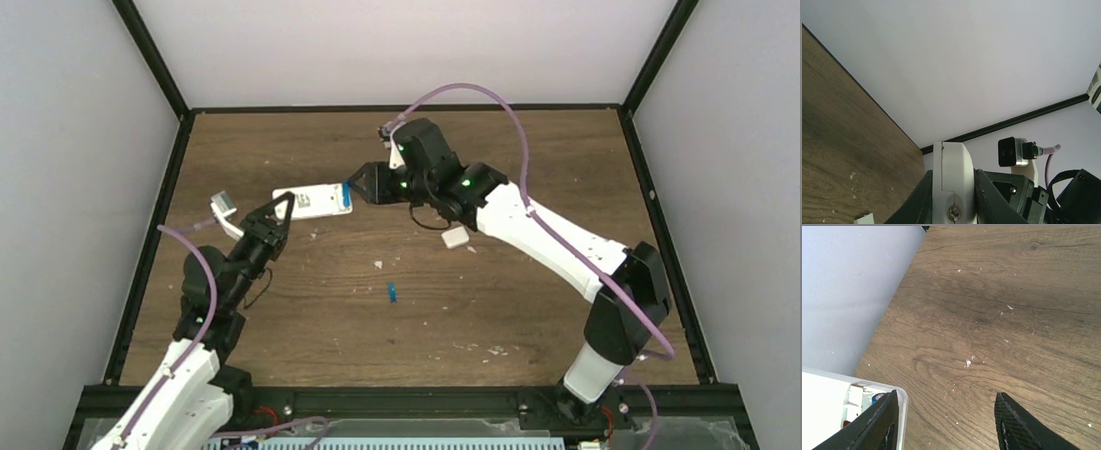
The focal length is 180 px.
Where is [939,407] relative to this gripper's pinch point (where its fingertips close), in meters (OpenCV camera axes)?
(-0.023, 0.108, 0.275)

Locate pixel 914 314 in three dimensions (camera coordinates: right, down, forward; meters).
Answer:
(-0.099, -0.066, 0.504)

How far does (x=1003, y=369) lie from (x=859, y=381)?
26.6 centimetres

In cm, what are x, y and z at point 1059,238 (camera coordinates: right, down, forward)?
(21.8, -19.9, 36.2)

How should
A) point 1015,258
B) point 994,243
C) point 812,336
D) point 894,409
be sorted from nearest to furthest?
1. point 894,409
2. point 1015,258
3. point 994,243
4. point 812,336

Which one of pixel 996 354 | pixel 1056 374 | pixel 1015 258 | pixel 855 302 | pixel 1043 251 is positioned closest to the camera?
pixel 1056 374

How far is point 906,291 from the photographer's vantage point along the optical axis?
55.8cm

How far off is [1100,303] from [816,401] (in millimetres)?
382

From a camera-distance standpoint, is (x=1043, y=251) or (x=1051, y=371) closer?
(x=1051, y=371)

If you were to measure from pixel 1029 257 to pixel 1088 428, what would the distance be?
323mm

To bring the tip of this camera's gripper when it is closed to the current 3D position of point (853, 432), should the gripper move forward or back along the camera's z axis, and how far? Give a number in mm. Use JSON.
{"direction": "back", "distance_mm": 38}

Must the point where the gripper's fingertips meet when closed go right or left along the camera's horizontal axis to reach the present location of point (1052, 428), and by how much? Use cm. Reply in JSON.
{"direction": "right", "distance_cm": 14.9}

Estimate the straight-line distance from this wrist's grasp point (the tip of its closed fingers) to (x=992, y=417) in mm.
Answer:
252

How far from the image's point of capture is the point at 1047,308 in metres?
0.328

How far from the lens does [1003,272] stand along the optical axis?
0.402 m

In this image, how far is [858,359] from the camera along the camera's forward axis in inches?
24.71

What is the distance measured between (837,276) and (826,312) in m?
0.106

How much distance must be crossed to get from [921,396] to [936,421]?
0.065m

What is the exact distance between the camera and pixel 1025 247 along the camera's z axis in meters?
0.395

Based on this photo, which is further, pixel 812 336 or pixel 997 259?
pixel 812 336

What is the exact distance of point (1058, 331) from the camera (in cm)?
30.6

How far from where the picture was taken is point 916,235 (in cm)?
65.4

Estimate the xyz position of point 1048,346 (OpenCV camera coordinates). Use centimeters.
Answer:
(16.5, 1.5, 30.6)

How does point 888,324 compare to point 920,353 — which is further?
point 888,324

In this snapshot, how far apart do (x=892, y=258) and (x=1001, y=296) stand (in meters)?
0.422

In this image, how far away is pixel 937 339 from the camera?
43.4cm

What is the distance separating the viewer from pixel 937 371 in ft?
1.324
